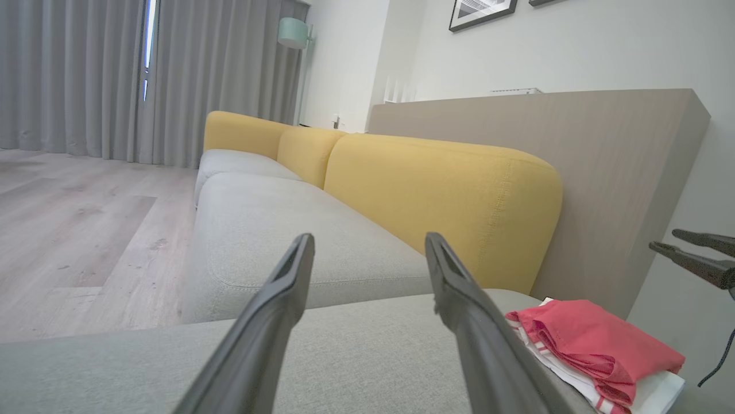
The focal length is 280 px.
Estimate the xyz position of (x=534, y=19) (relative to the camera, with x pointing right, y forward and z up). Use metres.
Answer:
(0.731, 1.185, 0.874)

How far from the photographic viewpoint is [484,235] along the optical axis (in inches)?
27.55

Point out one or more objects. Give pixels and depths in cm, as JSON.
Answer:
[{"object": "wood panel", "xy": [602, 149], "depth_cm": 74.2}]

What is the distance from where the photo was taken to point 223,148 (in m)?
2.43

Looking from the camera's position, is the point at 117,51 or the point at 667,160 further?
the point at 117,51

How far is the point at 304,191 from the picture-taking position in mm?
1193

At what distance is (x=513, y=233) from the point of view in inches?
27.67

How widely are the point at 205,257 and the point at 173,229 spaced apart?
1095 mm

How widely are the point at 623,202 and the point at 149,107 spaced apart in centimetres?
364.8

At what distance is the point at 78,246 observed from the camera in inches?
42.02

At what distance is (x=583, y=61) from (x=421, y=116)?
669mm

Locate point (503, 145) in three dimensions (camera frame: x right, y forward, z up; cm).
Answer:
(48.9, 100.4, 26.7)

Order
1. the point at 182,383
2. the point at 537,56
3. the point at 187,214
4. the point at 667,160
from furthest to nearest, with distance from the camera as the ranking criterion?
the point at 187,214, the point at 537,56, the point at 667,160, the point at 182,383

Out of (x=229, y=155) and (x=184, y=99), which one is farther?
(x=184, y=99)

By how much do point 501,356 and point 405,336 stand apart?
1.007 ft

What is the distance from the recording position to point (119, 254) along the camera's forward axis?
1077mm

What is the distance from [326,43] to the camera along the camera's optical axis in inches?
101.62

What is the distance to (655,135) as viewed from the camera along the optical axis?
0.65 metres
